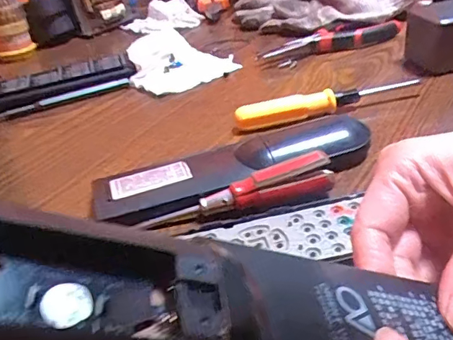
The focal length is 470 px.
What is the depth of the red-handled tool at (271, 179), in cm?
29.4
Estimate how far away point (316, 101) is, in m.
0.38
